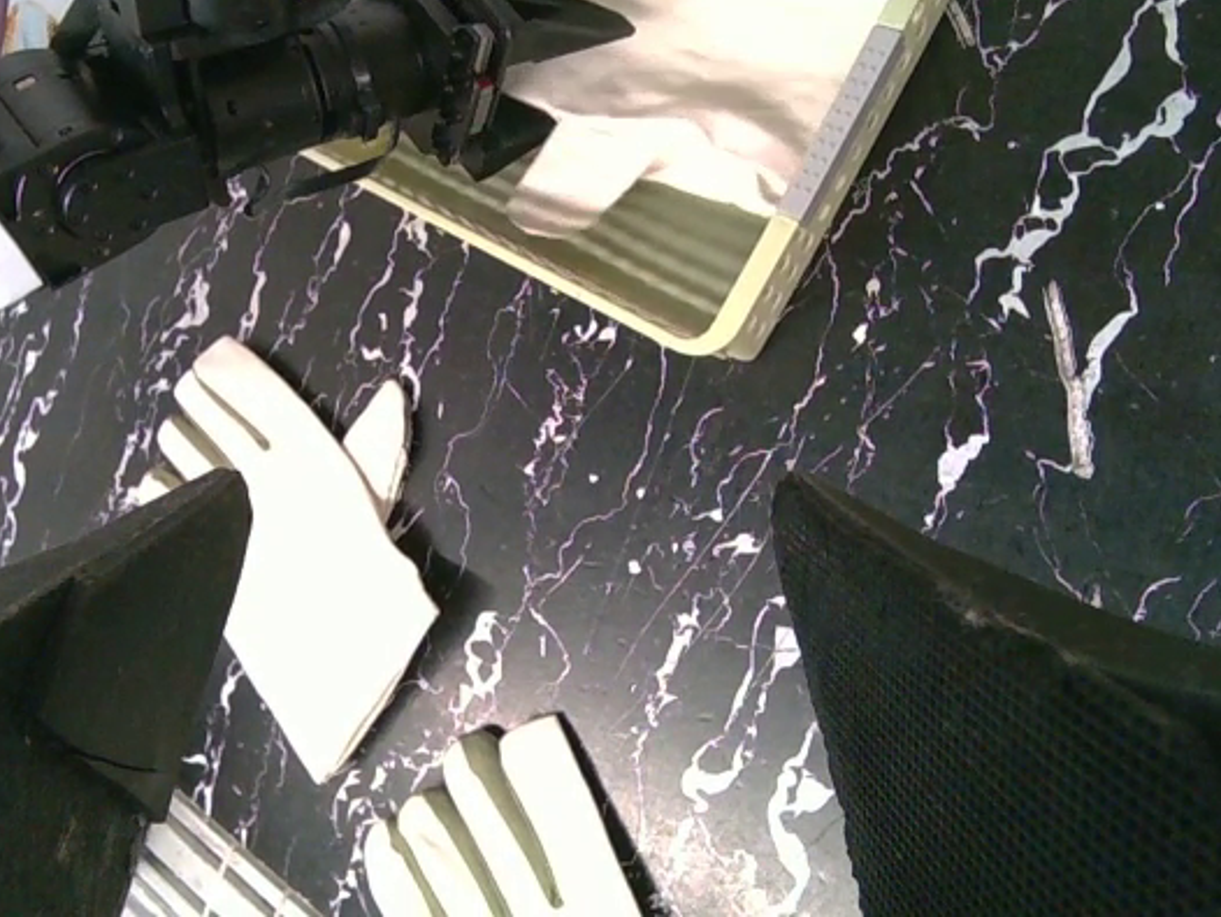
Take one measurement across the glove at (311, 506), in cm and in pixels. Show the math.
Actual size ≈ 22.5 cm
Edge pixels: (259, 358), (382, 709)
Size in the image = √((382 - 259)² + (709 - 358)²) = 372 px
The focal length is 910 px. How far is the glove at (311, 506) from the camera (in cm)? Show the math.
Distance from the camera = focal length × actual size / size in the image = 910 × 22.5 / 372 = 55.0 cm
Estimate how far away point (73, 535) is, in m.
0.658
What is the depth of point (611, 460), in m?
0.461
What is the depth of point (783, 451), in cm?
41.9
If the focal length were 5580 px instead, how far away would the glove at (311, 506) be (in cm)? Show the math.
Distance from the camera = focal length × actual size / size in the image = 5580 × 22.5 / 372 = 337.5 cm
